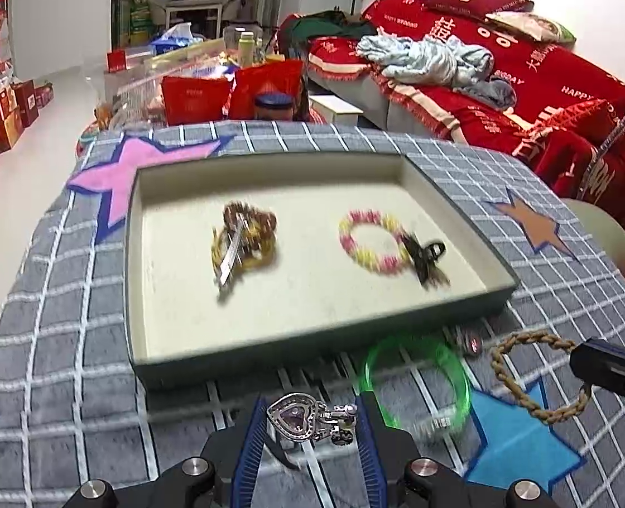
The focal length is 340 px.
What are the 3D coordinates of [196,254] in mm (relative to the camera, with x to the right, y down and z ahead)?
(-90, -2, 257)

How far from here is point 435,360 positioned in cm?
21.8

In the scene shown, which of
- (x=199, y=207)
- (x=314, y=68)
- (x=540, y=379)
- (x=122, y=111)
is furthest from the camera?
(x=314, y=68)

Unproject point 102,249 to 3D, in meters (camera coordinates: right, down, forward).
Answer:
(-0.175, -0.011, 0.250)

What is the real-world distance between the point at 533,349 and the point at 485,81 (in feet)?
5.663

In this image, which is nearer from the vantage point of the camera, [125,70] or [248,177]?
[248,177]

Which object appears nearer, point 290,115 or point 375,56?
point 290,115

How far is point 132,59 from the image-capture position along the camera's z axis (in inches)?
27.53

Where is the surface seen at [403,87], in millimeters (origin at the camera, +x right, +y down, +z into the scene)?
(413, -789, 1441)

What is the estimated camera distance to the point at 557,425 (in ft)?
0.618

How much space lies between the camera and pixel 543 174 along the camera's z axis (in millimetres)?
853

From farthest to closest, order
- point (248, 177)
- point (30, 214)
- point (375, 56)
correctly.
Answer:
point (375, 56)
point (30, 214)
point (248, 177)

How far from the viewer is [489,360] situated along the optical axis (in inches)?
8.91

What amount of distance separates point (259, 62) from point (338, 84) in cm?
107.8

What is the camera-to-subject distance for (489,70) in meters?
1.518

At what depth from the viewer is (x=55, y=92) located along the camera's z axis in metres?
2.465

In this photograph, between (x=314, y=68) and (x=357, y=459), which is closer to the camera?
(x=357, y=459)

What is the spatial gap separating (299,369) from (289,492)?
0.245 feet

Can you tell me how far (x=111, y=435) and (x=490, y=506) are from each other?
0.184 metres

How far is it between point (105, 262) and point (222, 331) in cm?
12.2

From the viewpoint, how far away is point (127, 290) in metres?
0.186

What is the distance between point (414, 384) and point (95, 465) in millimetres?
200

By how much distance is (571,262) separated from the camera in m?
0.362
